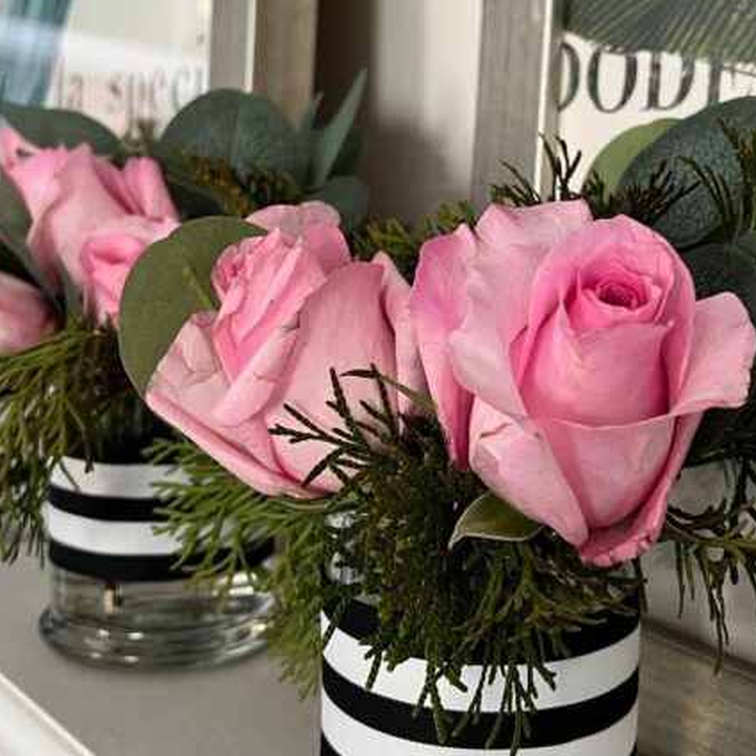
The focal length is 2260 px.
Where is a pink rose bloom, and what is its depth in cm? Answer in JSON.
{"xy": [575, 368], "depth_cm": 48.6}
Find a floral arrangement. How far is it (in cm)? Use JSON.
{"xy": [587, 398], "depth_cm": 48.9}
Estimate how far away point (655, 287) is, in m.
0.491
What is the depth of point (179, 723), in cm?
67.6
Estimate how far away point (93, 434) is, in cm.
67.8
